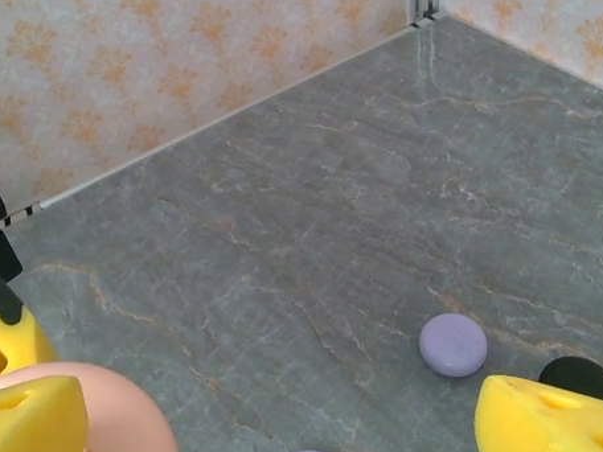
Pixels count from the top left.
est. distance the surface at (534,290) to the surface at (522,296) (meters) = 0.012
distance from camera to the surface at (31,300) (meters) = 0.526
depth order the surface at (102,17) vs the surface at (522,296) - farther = surface at (102,17)
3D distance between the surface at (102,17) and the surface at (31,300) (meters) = 0.341
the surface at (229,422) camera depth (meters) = 0.404
